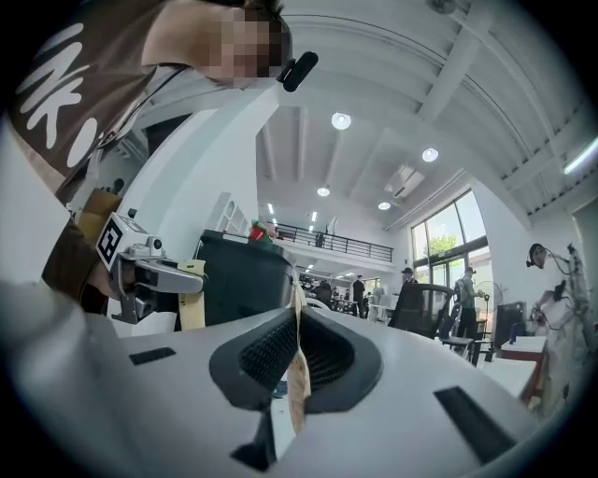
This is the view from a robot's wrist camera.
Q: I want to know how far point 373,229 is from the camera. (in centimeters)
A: 684.7cm
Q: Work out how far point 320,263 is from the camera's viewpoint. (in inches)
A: 272.1in
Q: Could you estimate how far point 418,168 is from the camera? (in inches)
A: 153.7in
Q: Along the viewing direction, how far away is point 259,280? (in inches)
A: 24.0in
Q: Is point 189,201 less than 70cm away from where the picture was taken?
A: Yep
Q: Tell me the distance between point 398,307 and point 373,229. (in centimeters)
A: 702.1cm
